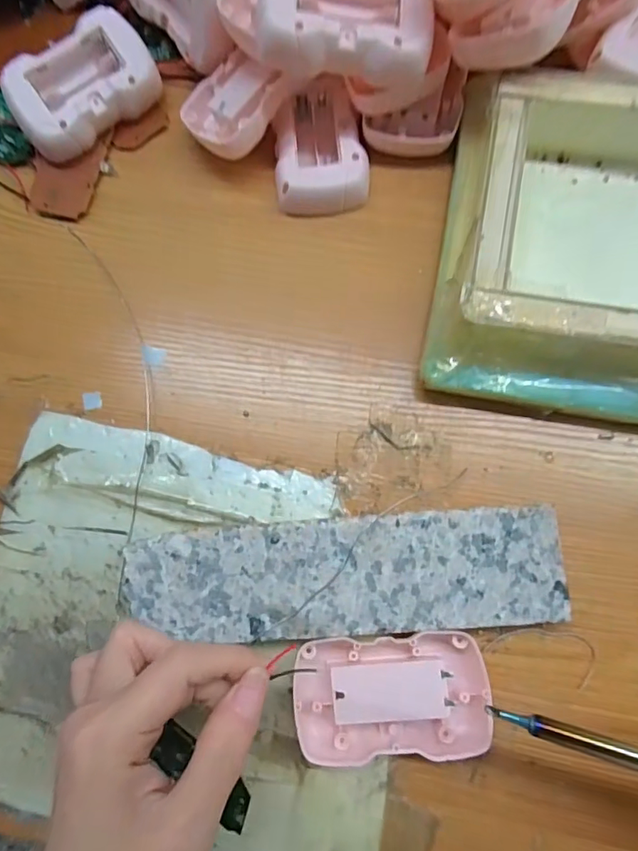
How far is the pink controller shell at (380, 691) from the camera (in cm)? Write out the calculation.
Endpoints: (292, 707), (492, 695)
Real size ≈ 9.5 cm
Size in the image = sqrt((492 - 292)^2 + (707 - 695)^2) = 200 px
Focal length ≈ 500 px
Depth = focal length * real size / size in the image = 500 * 9.5 / 200 = 23.8 cm
